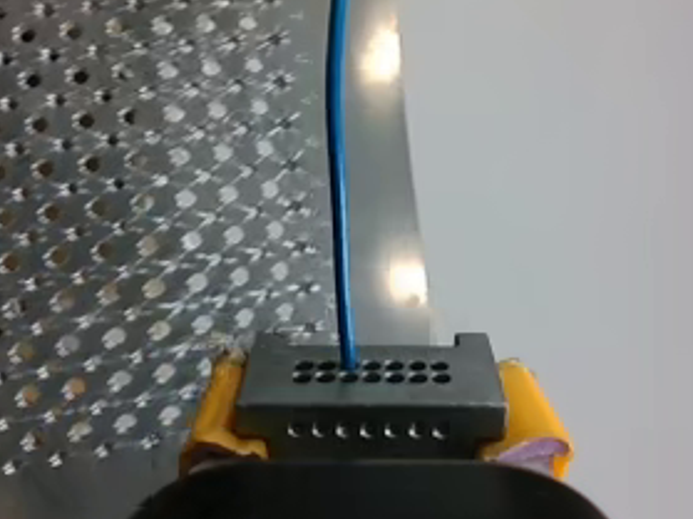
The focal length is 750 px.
Which sits closer to the camera, point (x=609, y=468) or point (x=222, y=301), in this frame? Answer: point (x=222, y=301)
Looking at this photo, what's the depth of point (x=28, y=254)? In inches, please. Digits only. Answer: 14
I need the actual distance from point (x=28, y=254) to point (x=219, y=271), not the on-screen one. In inches, please. Digits only. Answer: 3
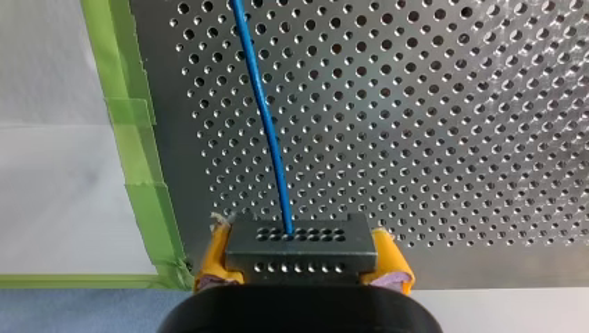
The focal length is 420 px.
Which sits closer to the camera, point (x=209, y=126) or point (x=185, y=17), in this frame? Answer: point (x=185, y=17)
Looking at this photo, what's the depth of point (x=431, y=154)? In inches, please. Digits only. Answer: 15
I need the actual distance from point (x=474, y=67) to point (x=370, y=49), not the on-screen one. In inches, please. Digits only. Answer: 3
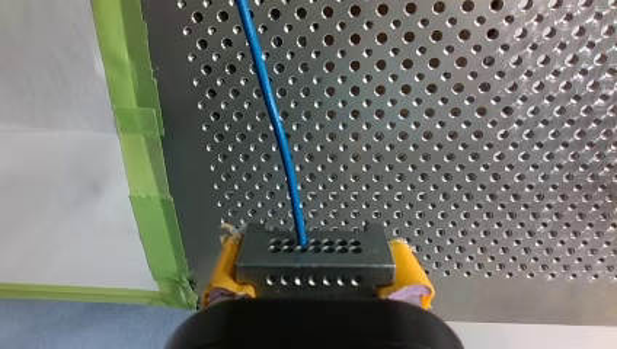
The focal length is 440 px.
Which sits closer to the camera, point (x=252, y=218) or the bench at pixel (x=472, y=146), in this frame? Answer: bench at pixel (x=472, y=146)
Looking at this photo, what's the depth of point (x=575, y=50)? In inches, please. Digits only. Answer: 12
I need the actual distance from point (x=575, y=50) to the bench at pixel (x=472, y=146), not the on-screen one. In inches, please. Digits only. Answer: 4
